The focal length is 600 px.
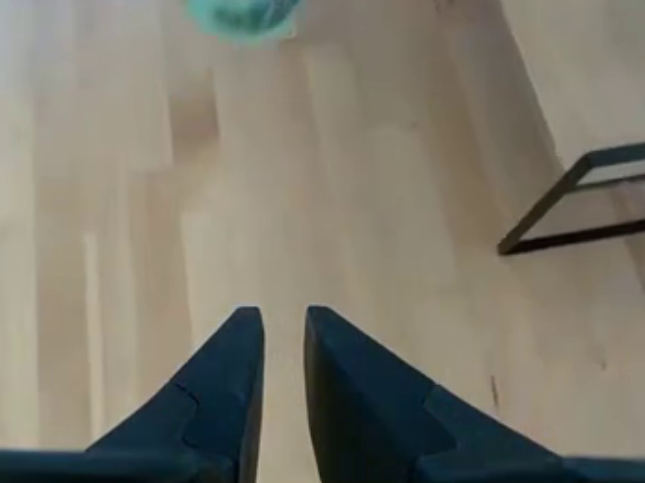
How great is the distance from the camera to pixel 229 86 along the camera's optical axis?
1.964 ft

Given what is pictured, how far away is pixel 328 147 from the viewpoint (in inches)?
22.80

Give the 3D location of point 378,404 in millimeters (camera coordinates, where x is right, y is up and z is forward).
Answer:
(6, -19, 71)

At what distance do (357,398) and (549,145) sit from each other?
39.0 centimetres

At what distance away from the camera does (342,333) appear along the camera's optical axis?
0.308 feet

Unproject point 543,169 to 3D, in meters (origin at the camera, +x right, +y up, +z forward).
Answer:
(0.194, 0.065, 0.576)

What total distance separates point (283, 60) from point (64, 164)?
0.804ft

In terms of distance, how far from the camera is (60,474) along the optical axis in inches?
1.29

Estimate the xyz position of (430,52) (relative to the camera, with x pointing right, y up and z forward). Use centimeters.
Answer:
(10.3, 18.7, 61.4)

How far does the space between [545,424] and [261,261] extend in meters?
0.262

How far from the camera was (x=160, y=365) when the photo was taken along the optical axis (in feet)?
1.666

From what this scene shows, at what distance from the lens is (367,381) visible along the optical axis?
0.077 meters

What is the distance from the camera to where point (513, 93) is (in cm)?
60.1

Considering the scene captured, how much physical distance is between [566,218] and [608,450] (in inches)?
7.48

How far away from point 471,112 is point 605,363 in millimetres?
245

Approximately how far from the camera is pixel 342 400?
81 millimetres

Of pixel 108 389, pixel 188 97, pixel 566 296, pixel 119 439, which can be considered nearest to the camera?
pixel 119 439

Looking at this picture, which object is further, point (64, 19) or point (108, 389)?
point (64, 19)

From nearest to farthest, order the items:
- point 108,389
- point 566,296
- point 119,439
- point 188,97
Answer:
point 119,439
point 108,389
point 566,296
point 188,97

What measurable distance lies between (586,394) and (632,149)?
8.70 inches

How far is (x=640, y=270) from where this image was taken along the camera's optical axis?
0.549 meters

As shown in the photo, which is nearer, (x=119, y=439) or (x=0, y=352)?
(x=119, y=439)

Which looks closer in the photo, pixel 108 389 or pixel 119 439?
pixel 119 439
